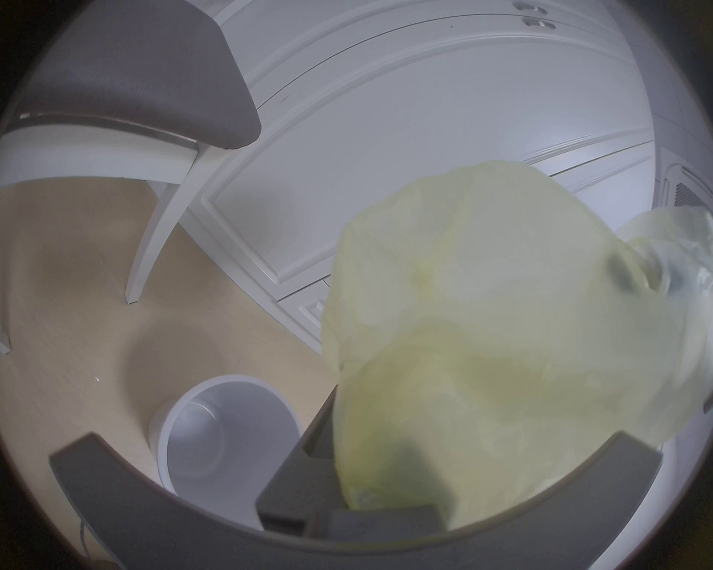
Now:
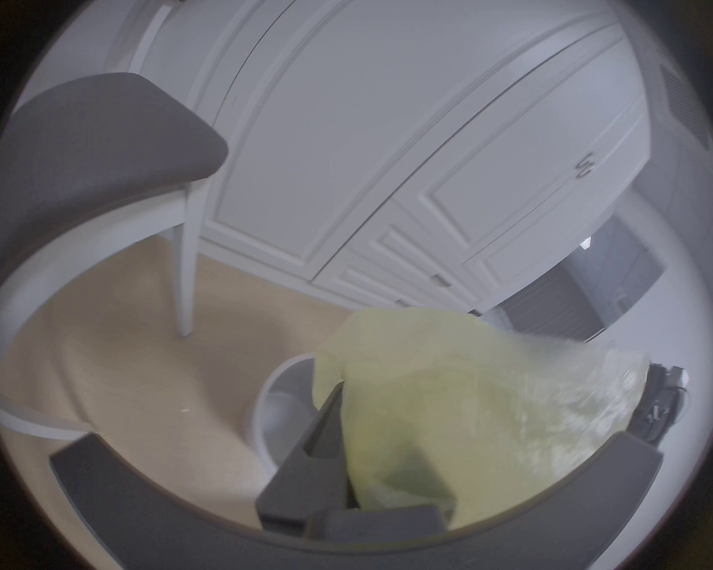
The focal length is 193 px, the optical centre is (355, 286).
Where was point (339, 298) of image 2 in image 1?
[297, 329]
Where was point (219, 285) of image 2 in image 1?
[185, 267]
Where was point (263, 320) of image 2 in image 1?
[212, 322]
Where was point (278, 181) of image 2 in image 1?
[287, 192]
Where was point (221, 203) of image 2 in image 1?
[224, 188]
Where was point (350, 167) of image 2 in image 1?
[359, 208]
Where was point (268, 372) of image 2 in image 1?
[197, 378]
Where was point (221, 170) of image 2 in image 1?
[240, 157]
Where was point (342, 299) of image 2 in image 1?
[300, 331]
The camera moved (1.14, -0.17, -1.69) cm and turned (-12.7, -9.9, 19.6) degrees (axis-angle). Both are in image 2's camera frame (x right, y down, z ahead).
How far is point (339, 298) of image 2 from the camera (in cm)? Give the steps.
Match in image 1: (297, 329)
Lens distortion: small
Without the rotation = (297, 329) rotated by (12.7, 9.9, -19.6) degrees = (342, 296)
Disparity in x = 342 - 339 = 3 px, too small to triangulate
Depth by eye ≈ 73.3 cm
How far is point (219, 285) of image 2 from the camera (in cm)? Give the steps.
Match in image 1: (185, 267)
Lens distortion: too large to triangulate
Depth by eye ≈ 48.6 cm
